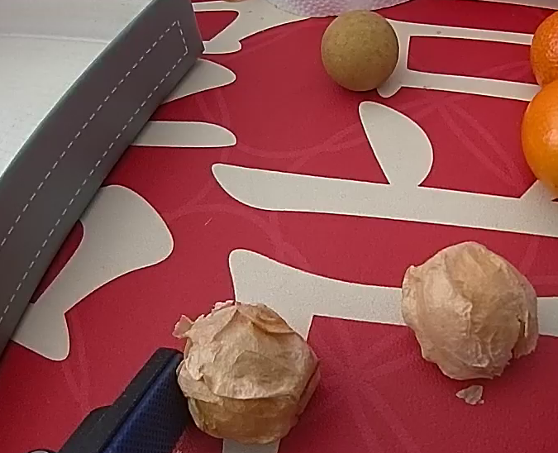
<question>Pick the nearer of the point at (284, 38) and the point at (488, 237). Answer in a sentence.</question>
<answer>Of the point at (284, 38) and the point at (488, 237), the one in front from the camera's view is the point at (488, 237).</answer>
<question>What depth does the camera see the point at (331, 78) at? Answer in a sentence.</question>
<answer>From the viewpoint of this photo, the point at (331, 78) is 6.8 in away.</answer>
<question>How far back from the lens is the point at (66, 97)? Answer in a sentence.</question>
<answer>The camera sees the point at (66, 97) at a depth of 5.3 in.</answer>
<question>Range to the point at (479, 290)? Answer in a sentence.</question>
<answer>From where the picture was taken, the point at (479, 290) is about 3.7 in away.</answer>
